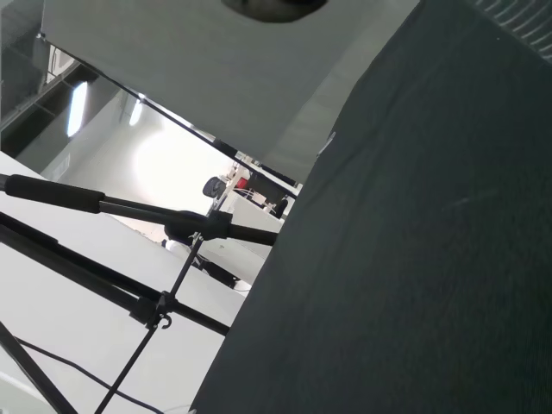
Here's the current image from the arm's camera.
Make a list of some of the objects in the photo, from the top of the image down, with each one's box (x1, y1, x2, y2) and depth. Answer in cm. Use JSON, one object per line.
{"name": "gray backdrop", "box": [43, 0, 417, 181], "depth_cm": 179.2}
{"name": "ceiling light", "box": [66, 82, 88, 137], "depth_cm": 686.3}
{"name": "ceiling light", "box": [129, 99, 142, 126], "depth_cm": 729.6}
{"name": "black tripod stand", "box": [0, 174, 277, 413], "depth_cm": 78.9}
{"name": "white desk", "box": [199, 191, 284, 285], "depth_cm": 301.2}

